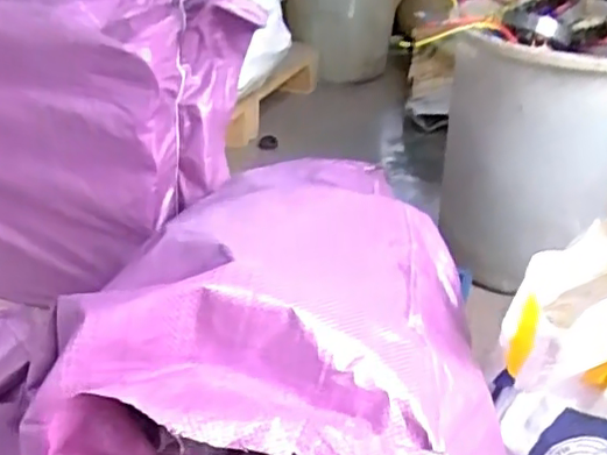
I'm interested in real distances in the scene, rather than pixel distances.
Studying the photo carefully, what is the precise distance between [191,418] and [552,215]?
107.4cm

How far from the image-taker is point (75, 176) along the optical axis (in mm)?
1105

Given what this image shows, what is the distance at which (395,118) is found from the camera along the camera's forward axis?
6.926ft

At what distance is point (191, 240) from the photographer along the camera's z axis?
601 mm

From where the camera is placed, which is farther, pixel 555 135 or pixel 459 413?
pixel 555 135

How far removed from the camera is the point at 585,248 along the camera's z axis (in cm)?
68.3

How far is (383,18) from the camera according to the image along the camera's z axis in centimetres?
233.0

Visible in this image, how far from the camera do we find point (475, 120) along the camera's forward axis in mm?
1338

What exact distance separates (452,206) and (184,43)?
0.703m

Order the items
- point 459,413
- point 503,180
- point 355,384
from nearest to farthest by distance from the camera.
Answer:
point 355,384 → point 459,413 → point 503,180

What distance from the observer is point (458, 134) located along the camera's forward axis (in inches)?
55.54

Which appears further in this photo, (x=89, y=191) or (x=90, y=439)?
(x=89, y=191)

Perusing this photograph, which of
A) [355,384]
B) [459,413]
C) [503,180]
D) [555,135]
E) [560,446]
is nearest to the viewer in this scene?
[355,384]

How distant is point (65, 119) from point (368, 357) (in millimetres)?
717

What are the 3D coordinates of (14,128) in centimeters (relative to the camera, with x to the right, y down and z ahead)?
(-44.0, -15.0, 111.7)

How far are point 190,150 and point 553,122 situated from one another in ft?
1.935

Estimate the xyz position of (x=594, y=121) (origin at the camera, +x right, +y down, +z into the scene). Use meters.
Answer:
(0.467, -0.169, 1.191)

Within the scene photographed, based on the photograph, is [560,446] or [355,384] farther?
[560,446]

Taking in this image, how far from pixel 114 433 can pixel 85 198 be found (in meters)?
0.622

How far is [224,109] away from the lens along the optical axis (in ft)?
4.060

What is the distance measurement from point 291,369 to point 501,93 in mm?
845

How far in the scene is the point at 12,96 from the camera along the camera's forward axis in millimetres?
1101

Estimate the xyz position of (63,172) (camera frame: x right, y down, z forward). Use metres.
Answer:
(-0.364, -0.082, 1.111)
